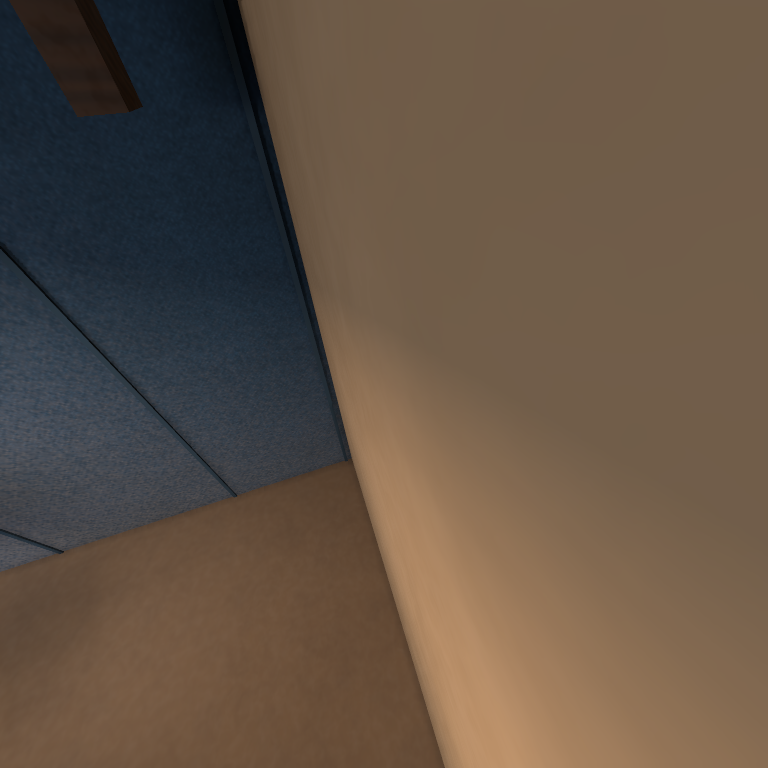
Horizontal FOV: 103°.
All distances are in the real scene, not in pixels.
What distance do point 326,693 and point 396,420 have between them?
212.4 cm

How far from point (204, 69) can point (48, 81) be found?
396mm

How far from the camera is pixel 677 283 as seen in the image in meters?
0.048

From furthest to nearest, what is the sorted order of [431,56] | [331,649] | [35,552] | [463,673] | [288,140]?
1. [35,552]
2. [331,649]
3. [288,140]
4. [463,673]
5. [431,56]

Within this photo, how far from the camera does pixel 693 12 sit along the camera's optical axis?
3.8 cm

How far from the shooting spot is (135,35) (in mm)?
813

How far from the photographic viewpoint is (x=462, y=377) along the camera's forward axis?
130 millimetres

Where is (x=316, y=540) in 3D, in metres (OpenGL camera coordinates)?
(-0.476, -1.103, -2.161)

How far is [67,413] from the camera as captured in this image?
1484 mm

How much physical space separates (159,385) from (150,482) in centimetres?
87.8

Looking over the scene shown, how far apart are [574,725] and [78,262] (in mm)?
1631

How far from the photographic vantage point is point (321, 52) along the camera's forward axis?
199 millimetres

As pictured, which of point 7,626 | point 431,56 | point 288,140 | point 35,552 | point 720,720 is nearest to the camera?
point 720,720

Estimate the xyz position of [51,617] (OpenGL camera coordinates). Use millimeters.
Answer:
(-2093, -1470, -1929)

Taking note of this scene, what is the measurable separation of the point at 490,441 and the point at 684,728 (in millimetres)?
80

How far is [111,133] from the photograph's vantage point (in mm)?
917

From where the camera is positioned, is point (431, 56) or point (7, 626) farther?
point (7, 626)

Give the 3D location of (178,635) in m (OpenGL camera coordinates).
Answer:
(-1.230, -1.505, -1.835)

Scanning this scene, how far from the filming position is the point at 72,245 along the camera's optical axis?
1.064 m

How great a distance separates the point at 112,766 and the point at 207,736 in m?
0.446

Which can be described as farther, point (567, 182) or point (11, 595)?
point (11, 595)

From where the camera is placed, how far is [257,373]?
1685 millimetres

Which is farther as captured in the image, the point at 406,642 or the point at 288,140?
the point at 406,642
